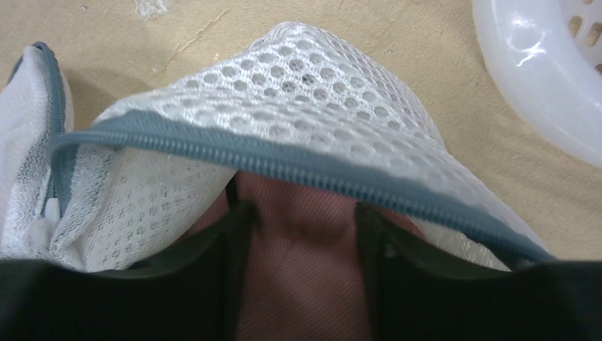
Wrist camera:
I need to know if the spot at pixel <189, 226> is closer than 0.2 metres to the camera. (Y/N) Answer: Y.
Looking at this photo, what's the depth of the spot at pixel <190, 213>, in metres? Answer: 0.089 metres or so.
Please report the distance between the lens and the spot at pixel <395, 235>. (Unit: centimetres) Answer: Around 9.8 centimetres.
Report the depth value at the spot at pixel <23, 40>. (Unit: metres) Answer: Approximately 0.181 metres.
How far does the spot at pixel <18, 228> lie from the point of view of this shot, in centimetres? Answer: Depth: 8.7 centimetres.
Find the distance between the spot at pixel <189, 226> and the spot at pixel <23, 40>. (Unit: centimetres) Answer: I'd say 18.7 centimetres.
